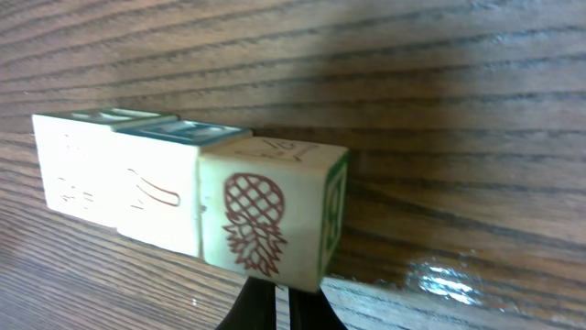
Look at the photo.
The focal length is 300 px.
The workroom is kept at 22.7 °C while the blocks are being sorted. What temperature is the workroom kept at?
22.7 °C
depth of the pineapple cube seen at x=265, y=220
I'd say 6.6 centimetres.
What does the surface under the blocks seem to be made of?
It looks like wood, or something with a wood-grain finish.
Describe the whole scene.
Three pale blocks sit side by side in a row on a brown surface with a dark grain. The nearest one shows a brown pineapple picture, which looks upside down from here, and has a green side. Dark gripper tips poke in at the bottom edge, and a bright glint shows at the lower right.
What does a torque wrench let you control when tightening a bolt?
How much turning force is applied
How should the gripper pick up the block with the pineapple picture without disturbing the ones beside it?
Slide it away from the row first
